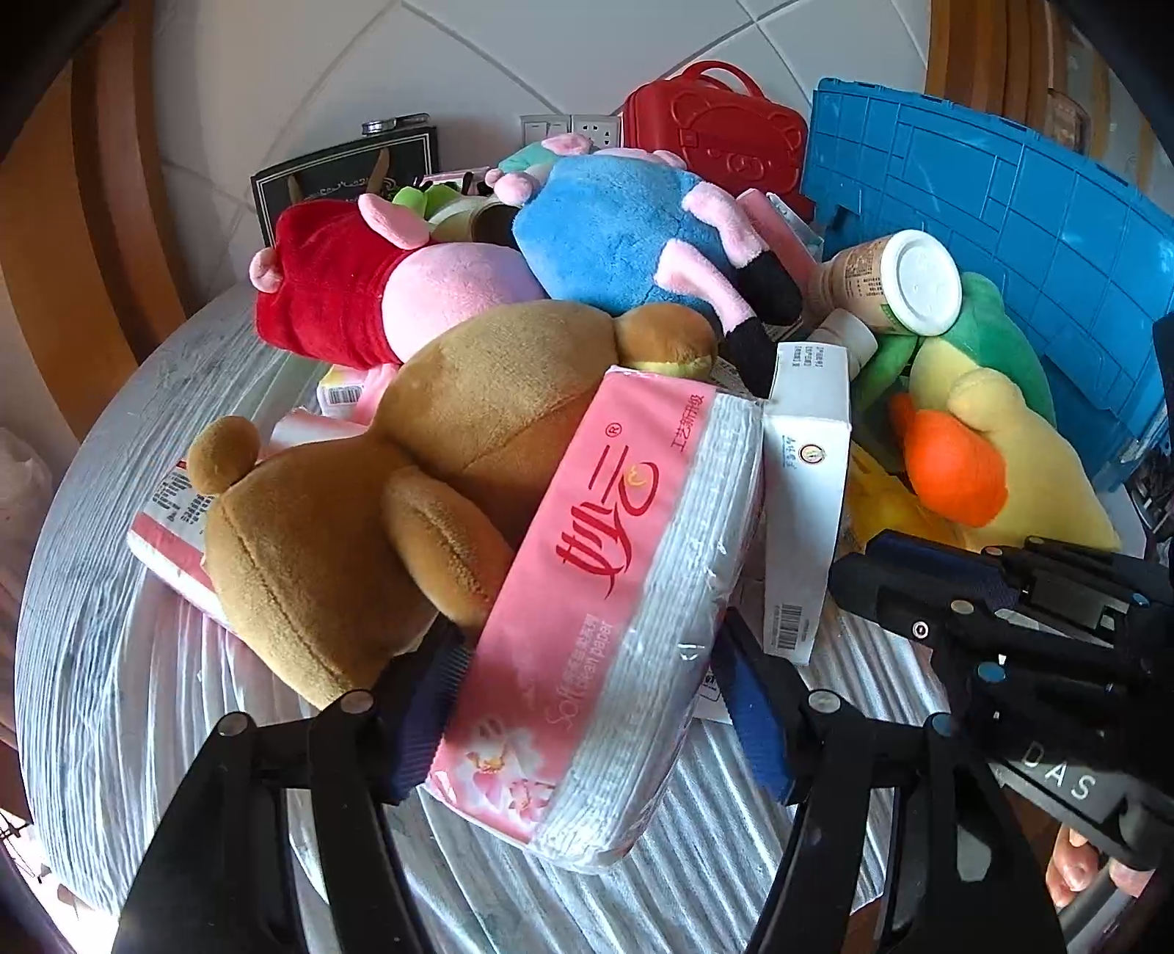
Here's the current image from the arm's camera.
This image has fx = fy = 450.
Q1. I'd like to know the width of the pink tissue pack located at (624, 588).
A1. 1.8 inches

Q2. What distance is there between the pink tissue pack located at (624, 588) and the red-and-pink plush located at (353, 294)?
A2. 7.5 inches

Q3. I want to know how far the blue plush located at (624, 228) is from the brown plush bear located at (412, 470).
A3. 4.6 inches

